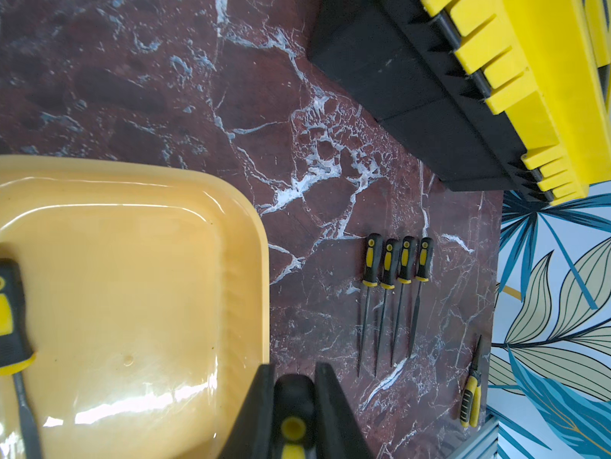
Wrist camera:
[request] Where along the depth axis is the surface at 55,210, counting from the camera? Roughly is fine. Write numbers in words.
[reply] Fifteen centimetres.
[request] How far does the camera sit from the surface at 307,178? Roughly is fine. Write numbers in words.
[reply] Twenty-seven centimetres.
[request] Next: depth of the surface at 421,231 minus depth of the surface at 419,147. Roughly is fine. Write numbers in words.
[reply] Five centimetres.
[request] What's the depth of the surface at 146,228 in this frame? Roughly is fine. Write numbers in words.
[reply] Eighteen centimetres.
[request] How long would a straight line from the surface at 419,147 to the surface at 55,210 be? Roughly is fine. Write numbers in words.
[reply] Thirty-eight centimetres.
